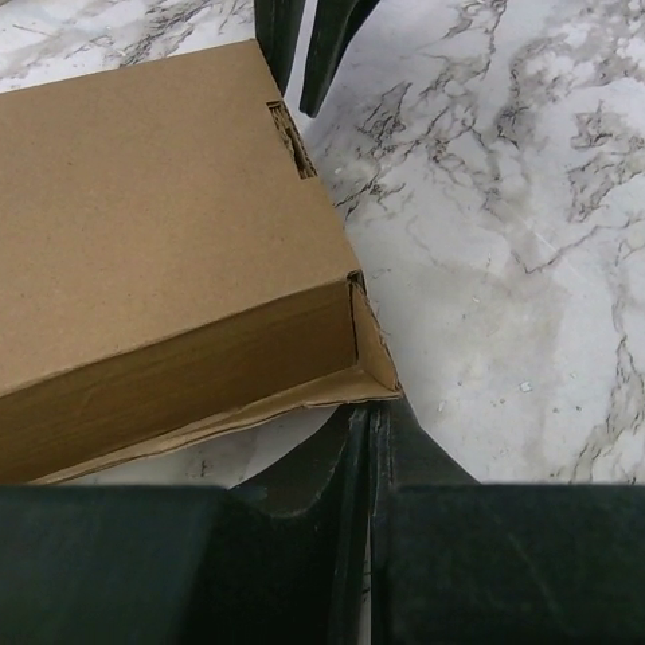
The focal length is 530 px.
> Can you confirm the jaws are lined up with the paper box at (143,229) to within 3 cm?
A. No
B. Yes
A.
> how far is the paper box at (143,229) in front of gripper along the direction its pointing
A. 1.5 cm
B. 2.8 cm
A.
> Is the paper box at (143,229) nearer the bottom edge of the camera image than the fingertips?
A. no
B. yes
A.
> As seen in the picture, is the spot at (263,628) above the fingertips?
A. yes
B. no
B.
